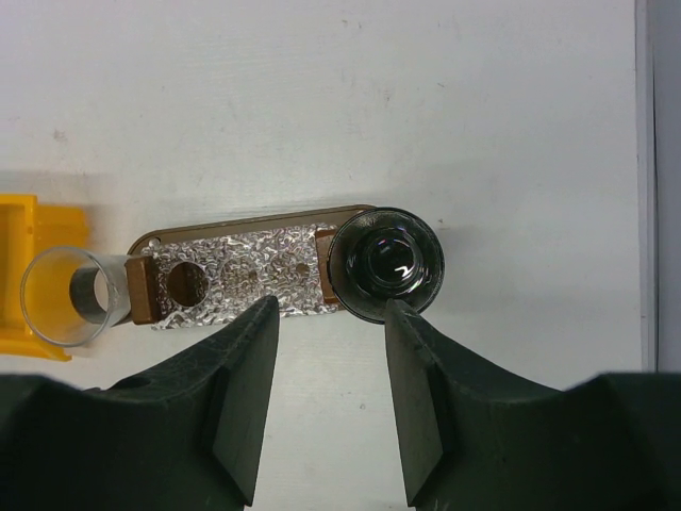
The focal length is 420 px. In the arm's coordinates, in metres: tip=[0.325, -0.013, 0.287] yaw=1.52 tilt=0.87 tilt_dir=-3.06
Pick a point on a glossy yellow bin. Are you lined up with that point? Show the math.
Glossy yellow bin: at (34, 228)
Spot straight below the gripper: (374, 273)
Gap right in the image ≈ -0.328 m
Gap up in the image ≈ 0.041 m
Image right, in the arm's axes = (cos(yaw), sin(yaw)) = (cos(1.52), sin(1.52)) = (0.051, 0.999)
Image up, in the arm's axes = (-sin(yaw), cos(yaw)) = (-0.999, 0.051)
Move = gap right · image right + gap up · image up = -0.328 · (0.051, 0.999) + 0.041 · (-0.999, 0.051) = (-0.058, -0.326) m
Target = tip + move = (0.325, -0.013) + (-0.058, -0.326) = (0.267, -0.339) m
Distance to move = √((-0.058)² + (-0.326)²) = 0.331 m
Lined up (within 0.02 m)? 0.331 ≥ 0.02, so no
